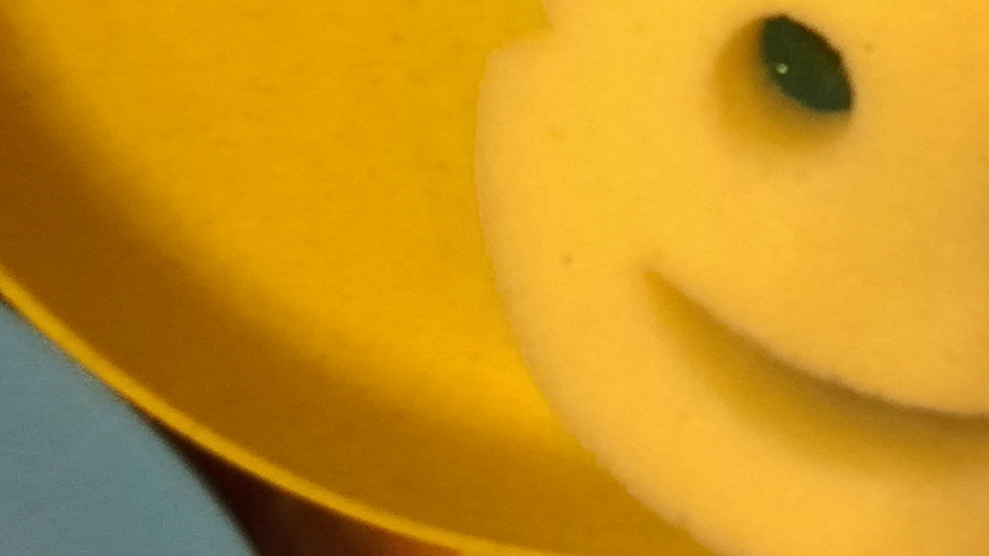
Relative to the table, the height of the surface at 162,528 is 0 inches.
